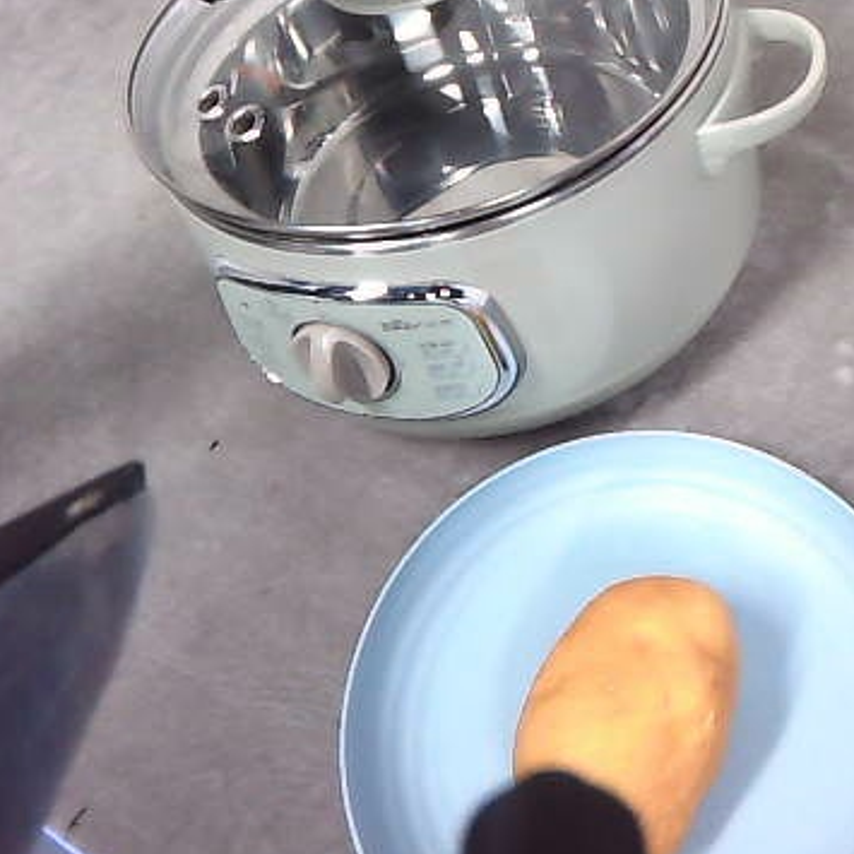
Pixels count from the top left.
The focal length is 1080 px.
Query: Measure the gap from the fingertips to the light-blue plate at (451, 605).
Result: The distance from the fingertips to the light-blue plate is 293 mm.
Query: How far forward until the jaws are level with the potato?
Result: The along-axis distance from the fingertips to the potato works out to 139 mm.
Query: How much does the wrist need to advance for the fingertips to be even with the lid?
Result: Along the gripper's pointing direction, the lid lies ahead of the fingertips by 402 mm.
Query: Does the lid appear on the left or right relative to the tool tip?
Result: The lateral correction needed for the lid is to the left.
